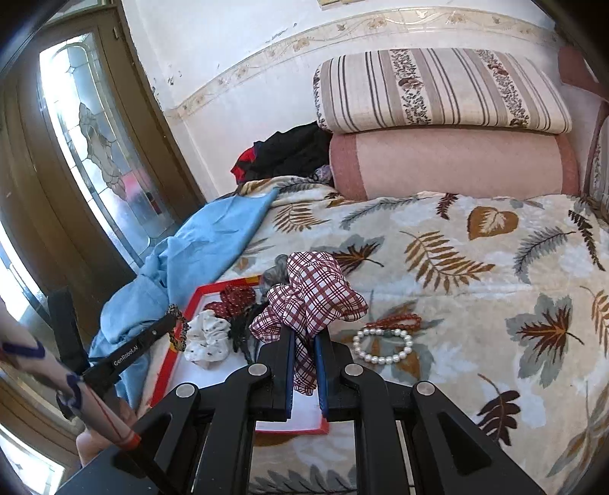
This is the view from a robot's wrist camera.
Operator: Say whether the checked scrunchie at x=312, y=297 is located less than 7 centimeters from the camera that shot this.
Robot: No
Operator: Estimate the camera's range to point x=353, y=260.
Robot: Approx. 41.9 centimeters
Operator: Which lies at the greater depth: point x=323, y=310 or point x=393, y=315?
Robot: Point x=393, y=315
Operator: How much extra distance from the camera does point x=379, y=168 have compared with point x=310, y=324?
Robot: Approx. 45.7 centimeters
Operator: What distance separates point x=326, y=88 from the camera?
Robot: Approx. 51.2 centimeters
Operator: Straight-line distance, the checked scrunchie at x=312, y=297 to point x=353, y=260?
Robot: Approx. 31.3 centimeters
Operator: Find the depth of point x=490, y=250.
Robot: Approx. 31.0 centimeters
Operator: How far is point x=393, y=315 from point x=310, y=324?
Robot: Approx. 23.6 centimeters
